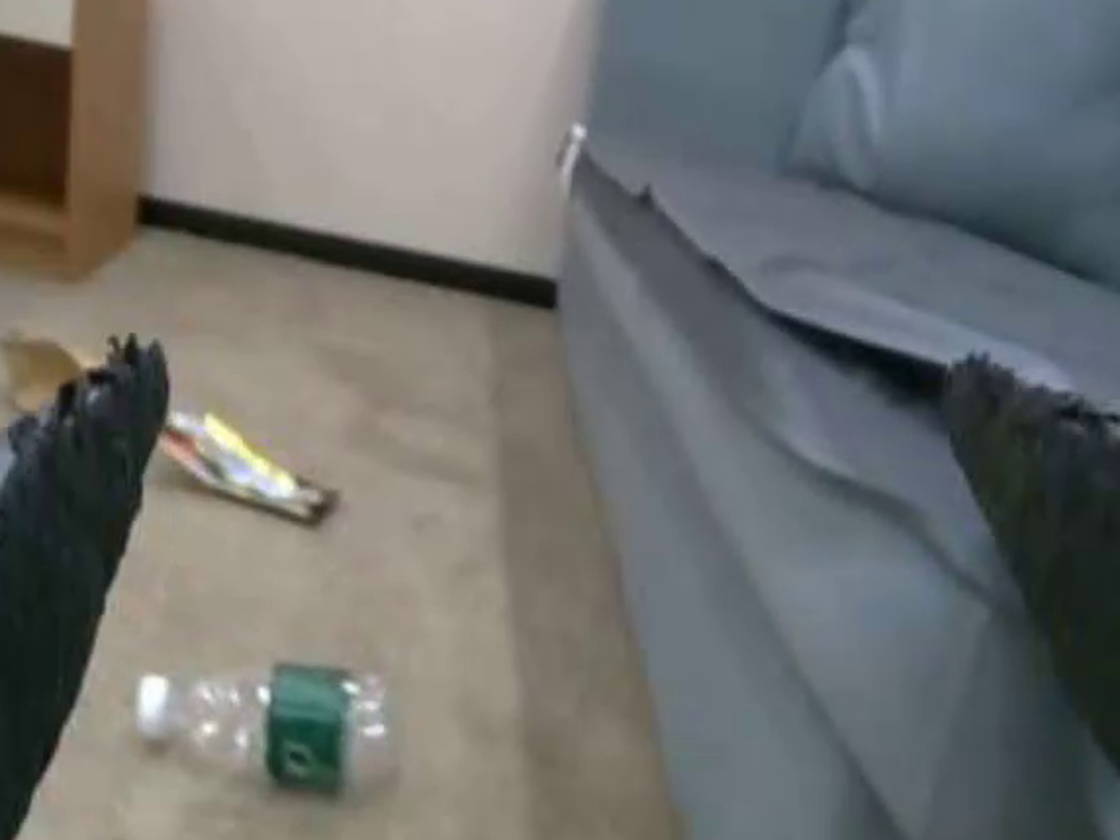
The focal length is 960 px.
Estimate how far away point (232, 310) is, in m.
1.560
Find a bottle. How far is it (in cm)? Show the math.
Pixel: (269, 721)
Endpoints: (138, 731), (390, 731)
Size in pixels = 390 - 138 = 252 px
Real size ≈ 18.2 cm
Distance = focal length · real size / size in pixels = 960 · 18.2 / 252 = 69.3 cm
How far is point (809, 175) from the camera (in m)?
1.604
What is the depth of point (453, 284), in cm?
192.5
